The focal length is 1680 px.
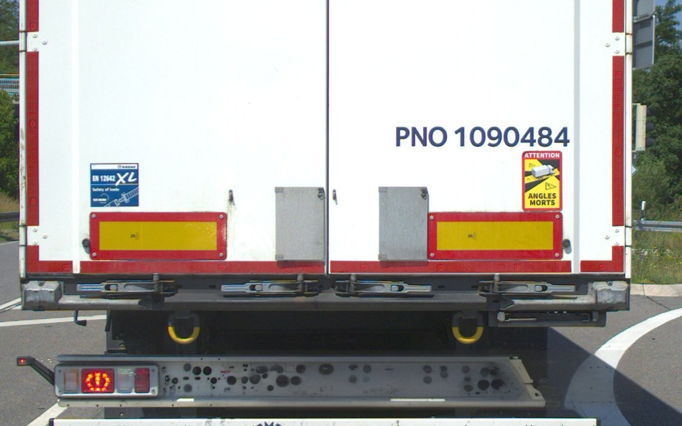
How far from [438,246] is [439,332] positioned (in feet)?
6.48

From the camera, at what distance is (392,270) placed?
6.96 meters

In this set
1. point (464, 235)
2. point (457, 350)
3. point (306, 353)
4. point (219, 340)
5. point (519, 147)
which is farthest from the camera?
point (306, 353)

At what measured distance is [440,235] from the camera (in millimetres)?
7011

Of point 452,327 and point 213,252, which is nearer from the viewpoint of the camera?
point 213,252

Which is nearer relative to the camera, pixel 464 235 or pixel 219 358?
pixel 464 235

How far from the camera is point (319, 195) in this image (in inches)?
290

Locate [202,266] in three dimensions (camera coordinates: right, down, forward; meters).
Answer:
(-0.58, 0.22, 6.99)

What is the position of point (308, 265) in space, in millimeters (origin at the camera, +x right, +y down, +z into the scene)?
(-140, 225, 7248)

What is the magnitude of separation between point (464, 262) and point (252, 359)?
2810 mm

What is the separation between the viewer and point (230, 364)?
375 inches

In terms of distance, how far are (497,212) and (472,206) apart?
14 cm

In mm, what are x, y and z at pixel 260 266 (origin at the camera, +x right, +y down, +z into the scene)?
(-354, 233, 7396)

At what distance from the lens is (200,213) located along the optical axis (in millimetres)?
7325

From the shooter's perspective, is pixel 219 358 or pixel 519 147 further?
pixel 219 358

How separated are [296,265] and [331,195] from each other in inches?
13.6

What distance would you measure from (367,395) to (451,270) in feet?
2.37

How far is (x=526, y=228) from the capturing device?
6999 millimetres

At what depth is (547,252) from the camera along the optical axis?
6.96m

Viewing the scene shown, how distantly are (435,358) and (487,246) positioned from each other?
2.66 meters

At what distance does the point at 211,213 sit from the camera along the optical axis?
7322 millimetres

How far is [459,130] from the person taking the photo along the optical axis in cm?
735

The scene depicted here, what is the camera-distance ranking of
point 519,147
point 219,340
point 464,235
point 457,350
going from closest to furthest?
point 464,235 < point 519,147 < point 219,340 < point 457,350
